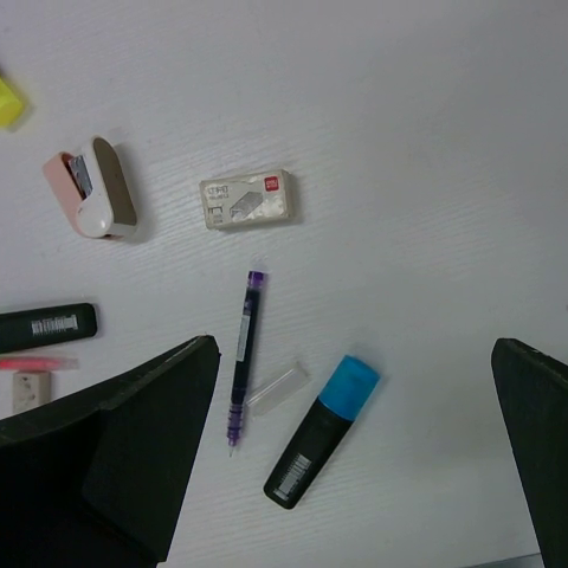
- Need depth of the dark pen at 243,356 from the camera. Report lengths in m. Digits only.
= 0.297
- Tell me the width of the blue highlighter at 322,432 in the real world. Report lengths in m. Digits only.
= 0.026
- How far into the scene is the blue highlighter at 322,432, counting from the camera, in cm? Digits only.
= 28.3
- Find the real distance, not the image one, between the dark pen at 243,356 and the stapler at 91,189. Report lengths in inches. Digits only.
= 5.5
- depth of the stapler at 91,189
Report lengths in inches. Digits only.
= 11.4
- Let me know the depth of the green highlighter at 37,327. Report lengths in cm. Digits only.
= 30.8
